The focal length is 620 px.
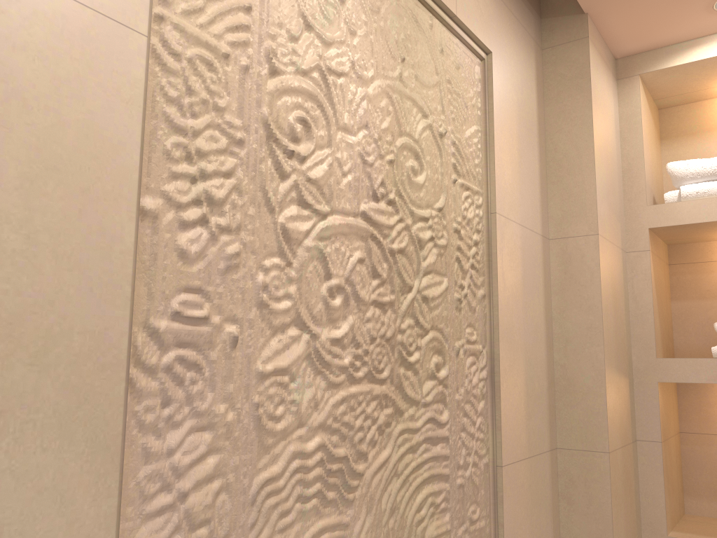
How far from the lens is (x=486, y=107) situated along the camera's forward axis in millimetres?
1665

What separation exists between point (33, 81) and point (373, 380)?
0.74m

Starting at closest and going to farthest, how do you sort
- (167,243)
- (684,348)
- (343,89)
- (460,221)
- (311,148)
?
(167,243)
(311,148)
(343,89)
(460,221)
(684,348)

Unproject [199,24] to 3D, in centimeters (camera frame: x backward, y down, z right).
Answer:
(-86, -34, -22)

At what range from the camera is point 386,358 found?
1191 millimetres

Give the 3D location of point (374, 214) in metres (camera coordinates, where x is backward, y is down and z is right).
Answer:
(-1.19, -0.11, 0.03)

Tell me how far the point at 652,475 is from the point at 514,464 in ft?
2.46

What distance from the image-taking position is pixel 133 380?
73 cm

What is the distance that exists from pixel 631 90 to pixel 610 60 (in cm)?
13

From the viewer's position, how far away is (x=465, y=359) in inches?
57.8

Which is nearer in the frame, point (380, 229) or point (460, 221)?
point (380, 229)

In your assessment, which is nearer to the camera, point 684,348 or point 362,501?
point 362,501

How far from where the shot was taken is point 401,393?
4.02ft

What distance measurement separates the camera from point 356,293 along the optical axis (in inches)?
44.1

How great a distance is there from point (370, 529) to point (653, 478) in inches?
53.2

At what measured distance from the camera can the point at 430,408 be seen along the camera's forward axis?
1.31 m

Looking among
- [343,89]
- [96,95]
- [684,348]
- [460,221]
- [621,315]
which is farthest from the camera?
[684,348]

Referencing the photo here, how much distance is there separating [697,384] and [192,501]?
2142 millimetres

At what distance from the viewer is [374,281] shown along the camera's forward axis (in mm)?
1180

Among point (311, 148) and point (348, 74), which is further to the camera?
point (348, 74)

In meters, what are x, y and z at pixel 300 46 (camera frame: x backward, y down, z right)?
(-1.04, -0.37, -0.10)

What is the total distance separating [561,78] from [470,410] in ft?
3.81

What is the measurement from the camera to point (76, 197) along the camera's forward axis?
2.17ft
